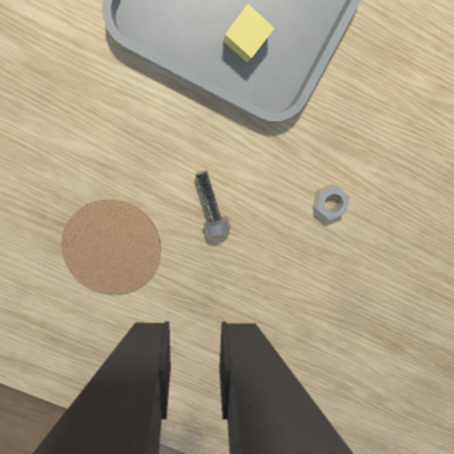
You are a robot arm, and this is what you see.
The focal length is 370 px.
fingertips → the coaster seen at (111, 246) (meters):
0.26
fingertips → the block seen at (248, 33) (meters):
0.25
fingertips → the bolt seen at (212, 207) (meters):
0.23
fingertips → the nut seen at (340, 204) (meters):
0.27
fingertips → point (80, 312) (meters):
0.30
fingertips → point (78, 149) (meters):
0.26
